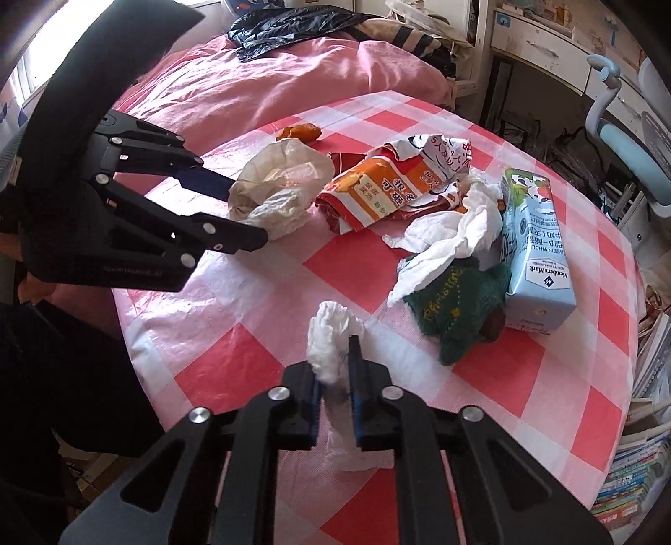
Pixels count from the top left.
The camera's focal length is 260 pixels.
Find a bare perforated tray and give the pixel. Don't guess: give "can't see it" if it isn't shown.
can't see it

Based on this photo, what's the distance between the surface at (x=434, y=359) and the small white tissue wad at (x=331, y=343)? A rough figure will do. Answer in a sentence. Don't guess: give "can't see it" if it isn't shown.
Between the surface at (x=434, y=359) and the small white tissue wad at (x=331, y=343), the distance is 6 centimeters.

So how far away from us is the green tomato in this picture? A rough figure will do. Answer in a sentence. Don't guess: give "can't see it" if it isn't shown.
can't see it

